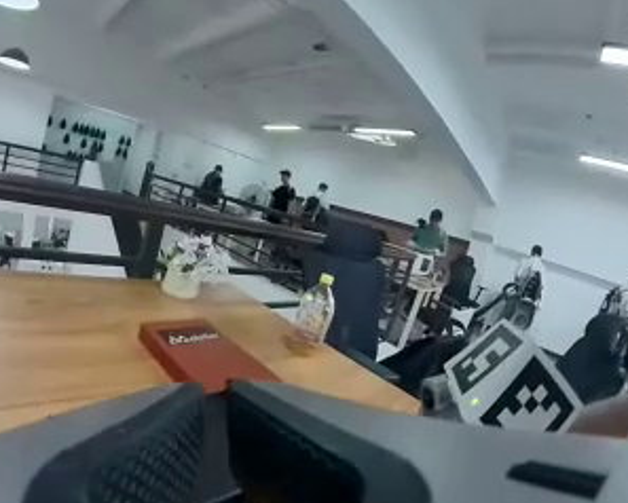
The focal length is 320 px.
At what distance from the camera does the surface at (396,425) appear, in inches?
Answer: About 3.0 in.
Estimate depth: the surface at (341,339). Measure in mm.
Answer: About 1315 mm.
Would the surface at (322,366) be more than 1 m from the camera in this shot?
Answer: No.
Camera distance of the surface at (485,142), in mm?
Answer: About 4049 mm.
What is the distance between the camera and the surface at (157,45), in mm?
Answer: About 4387 mm.
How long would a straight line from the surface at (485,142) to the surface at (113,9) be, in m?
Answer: About 5.685 m.
